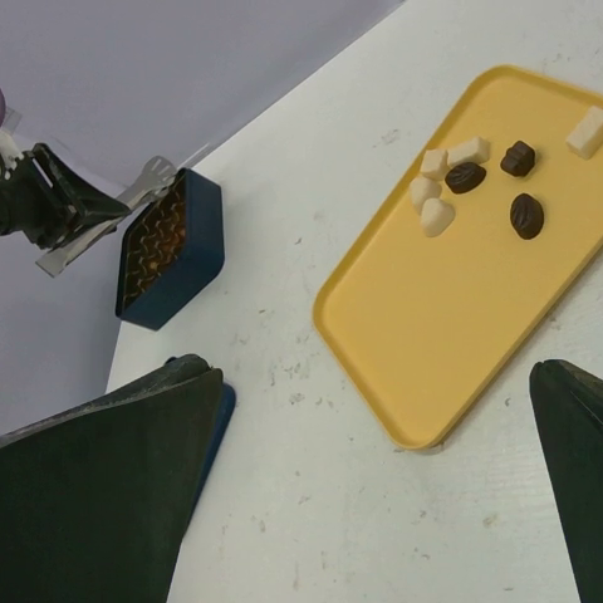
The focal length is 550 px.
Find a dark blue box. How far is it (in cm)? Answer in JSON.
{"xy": [173, 238], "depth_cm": 76.4}
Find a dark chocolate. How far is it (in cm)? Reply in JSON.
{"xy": [525, 212], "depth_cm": 41.5}
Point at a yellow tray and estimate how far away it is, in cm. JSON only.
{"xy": [432, 304], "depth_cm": 46.5}
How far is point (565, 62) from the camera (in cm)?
46.2
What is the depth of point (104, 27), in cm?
74.6
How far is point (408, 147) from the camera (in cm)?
56.4
